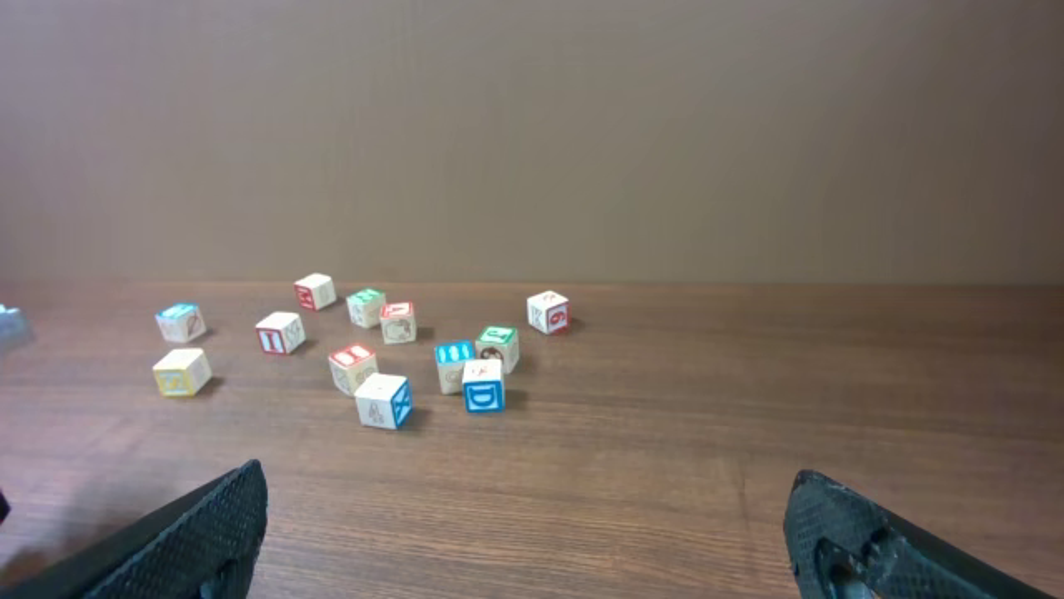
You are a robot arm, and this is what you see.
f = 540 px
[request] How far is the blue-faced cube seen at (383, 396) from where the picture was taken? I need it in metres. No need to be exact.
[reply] 0.40 m
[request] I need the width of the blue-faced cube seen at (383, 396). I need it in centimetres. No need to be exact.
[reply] 4 cm
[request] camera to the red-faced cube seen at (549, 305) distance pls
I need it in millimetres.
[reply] 512 mm
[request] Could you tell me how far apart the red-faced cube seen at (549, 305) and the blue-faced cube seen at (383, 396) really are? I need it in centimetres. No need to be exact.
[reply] 18 cm
